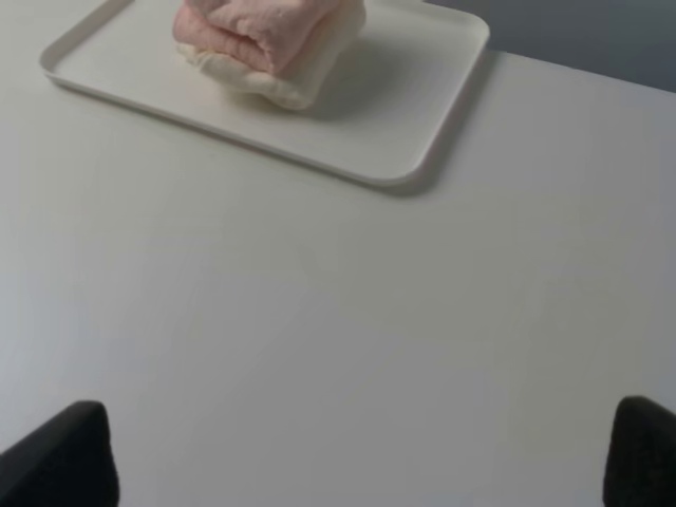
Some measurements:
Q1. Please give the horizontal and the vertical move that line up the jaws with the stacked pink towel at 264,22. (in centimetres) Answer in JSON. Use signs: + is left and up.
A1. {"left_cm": 5.5, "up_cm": 5.5}

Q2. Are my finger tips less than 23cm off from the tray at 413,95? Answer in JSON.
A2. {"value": false}

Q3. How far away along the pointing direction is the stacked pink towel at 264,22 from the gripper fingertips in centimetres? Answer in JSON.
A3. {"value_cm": 37.8}

